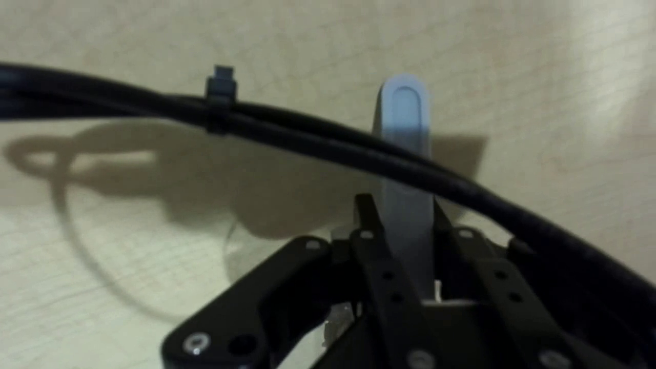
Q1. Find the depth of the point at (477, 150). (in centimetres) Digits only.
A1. 18.1

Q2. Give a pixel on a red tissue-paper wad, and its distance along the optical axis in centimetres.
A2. red tissue-paper wad not visible

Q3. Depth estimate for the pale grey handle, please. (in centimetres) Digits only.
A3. 13.7

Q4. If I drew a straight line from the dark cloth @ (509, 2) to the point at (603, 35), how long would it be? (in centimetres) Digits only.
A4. no dark cloth visible

